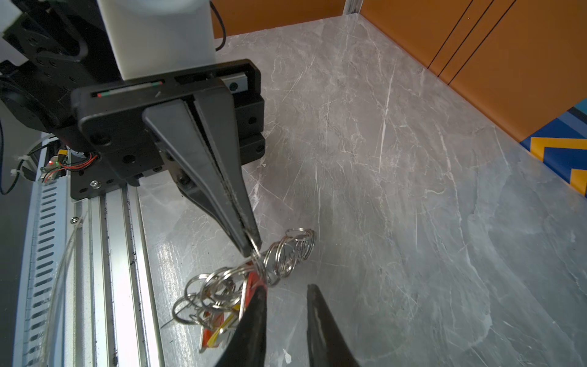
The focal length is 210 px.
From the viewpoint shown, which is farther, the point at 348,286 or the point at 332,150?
the point at 332,150

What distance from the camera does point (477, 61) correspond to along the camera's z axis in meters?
0.480

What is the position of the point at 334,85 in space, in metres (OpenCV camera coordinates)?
(0.112, -0.202, 0.483)

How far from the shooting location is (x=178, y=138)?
102 mm

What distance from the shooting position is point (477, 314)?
0.270 m

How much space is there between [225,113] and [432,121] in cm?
49.0

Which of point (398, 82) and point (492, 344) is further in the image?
point (398, 82)

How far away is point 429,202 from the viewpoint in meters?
0.346

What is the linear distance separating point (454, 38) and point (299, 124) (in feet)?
1.495

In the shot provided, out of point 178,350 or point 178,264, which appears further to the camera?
point 178,264

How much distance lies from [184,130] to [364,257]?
0.924ft

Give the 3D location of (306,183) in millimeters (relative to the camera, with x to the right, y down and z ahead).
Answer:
(34, 10, 347)

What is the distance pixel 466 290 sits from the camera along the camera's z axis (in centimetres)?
28.3

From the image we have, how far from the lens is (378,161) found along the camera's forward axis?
381 millimetres

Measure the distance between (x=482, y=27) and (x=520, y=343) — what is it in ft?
1.833

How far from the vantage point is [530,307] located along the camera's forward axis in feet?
0.913

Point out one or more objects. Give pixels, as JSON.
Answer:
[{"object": "keys", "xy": [219, 331]}]

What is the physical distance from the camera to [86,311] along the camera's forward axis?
242 mm
